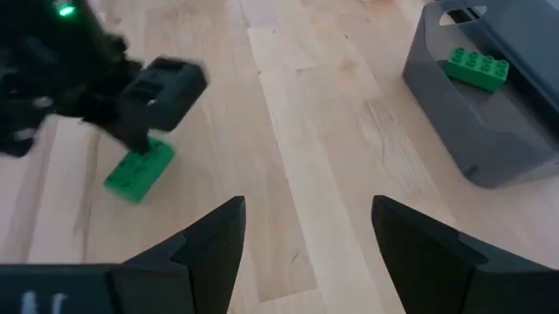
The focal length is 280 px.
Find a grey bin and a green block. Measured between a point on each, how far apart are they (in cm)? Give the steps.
Grey bin: at (498, 139), depth ≈ 22.8 cm
Green block: at (131, 180), depth ≈ 24.7 cm
Difference across the image ≈ 31.0 cm
Depth difference = 24.7 − 22.8 = 1.9 cm
Distance = √(difference across the image² + depth difference²) = √(31.0² + 1.9²) = 31.1 cm
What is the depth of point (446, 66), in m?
0.33
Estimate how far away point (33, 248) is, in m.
0.24
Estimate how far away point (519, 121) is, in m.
0.31
